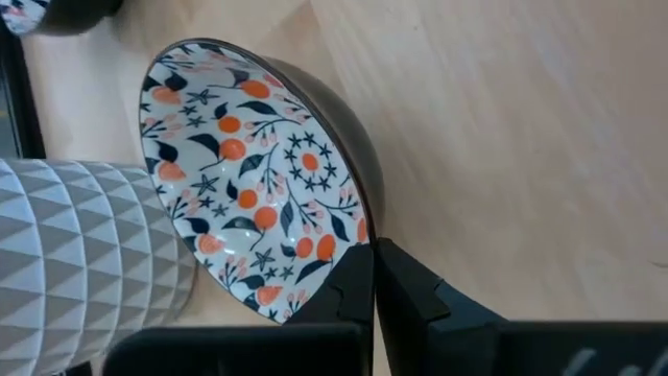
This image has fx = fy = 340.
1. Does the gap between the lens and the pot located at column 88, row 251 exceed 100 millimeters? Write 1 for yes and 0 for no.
1
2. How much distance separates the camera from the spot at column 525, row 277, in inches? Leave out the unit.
5.2
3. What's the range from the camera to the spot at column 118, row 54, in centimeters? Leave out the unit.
28.5
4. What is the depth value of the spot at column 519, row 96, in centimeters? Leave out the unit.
13.3
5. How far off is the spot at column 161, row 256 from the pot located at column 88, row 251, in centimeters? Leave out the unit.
4.1
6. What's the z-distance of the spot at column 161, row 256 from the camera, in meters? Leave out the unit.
0.210
